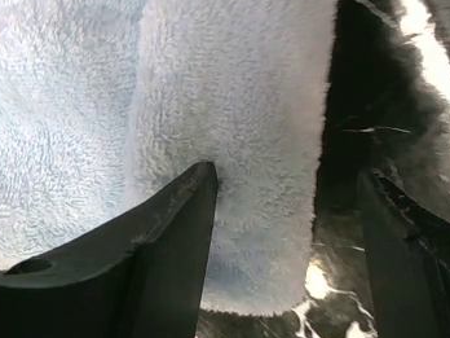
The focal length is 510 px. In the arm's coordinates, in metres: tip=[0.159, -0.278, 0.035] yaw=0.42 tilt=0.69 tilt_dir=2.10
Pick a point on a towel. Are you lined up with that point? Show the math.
Towel: at (62, 62)
Where the gripper would land if lowered straight down: (288, 178)
Error right in the image ≈ -0.069 m
Error up in the image ≈ 0.034 m
Image right, in the arm's axes = (cos(yaw), sin(yaw)) = (cos(0.42), sin(0.42)) = (0.913, 0.408)
Image up, in the arm's axes = (-sin(yaw), cos(yaw)) = (-0.408, 0.913)
Move = error right × image right + error up × image up = -0.069 × (0.913, 0.408) + 0.034 × (-0.408, 0.913) = (-0.077, 0.003) m
Goal = tip + move = (0.159, -0.278) + (-0.077, 0.003) = (0.082, -0.275) m
Distance to move = √((-0.077)² + 0.003²) = 0.077 m
Lined up (within 0.02 m)? 0.077 ≥ 0.02, so no
